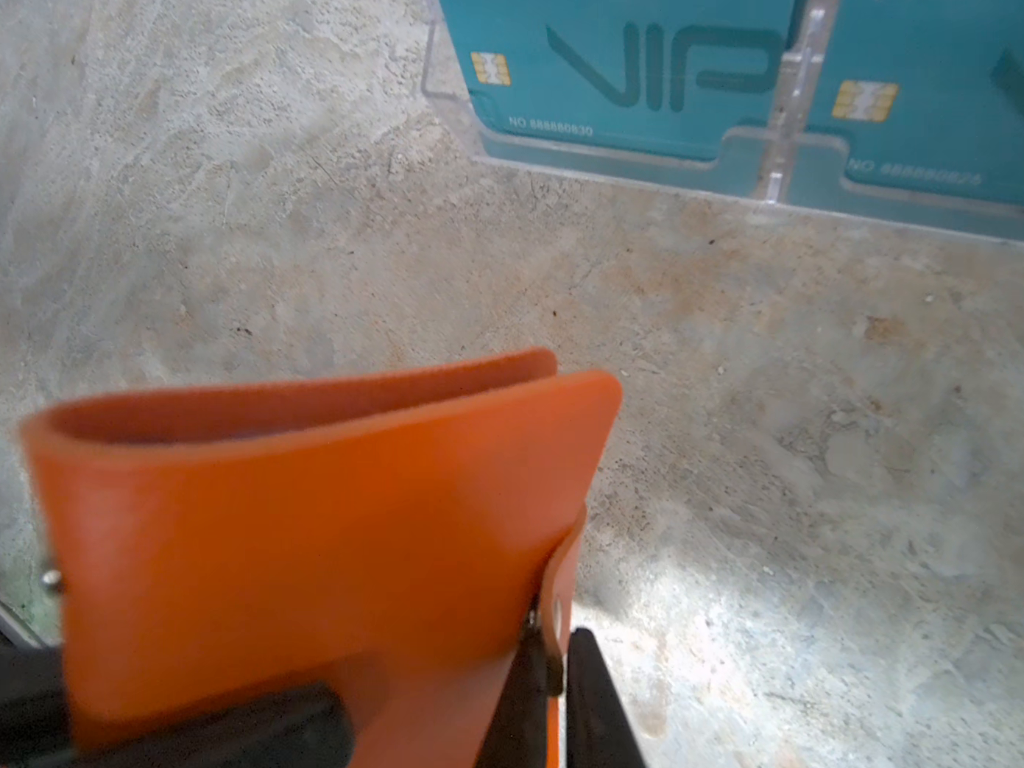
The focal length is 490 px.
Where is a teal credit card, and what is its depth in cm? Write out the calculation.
Position in the image: (621, 50)
Endpoints: (457, 55), (781, 55)
Size in pixels = 781 - 457 = 324 px
Actual size: about 8.5 cm
Depth = focal length * actual size / size in pixels = 490 * 8.5 / 324 = 12.9 cm
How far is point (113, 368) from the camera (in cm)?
24.2
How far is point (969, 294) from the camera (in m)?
0.124
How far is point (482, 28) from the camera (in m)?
0.130
